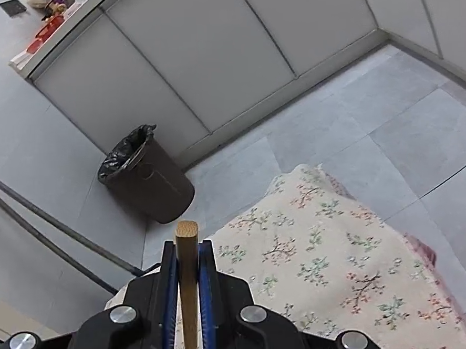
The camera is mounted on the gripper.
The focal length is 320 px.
Q: Laying a cloth over one half of the frame, right or left, which half leaves the dark bin at 140,172 uncovered?
A: Right.
Q: Trimming one side off the image so that the dark bin at 140,172 is cut out, which side goes, the right or left?
A: Left.
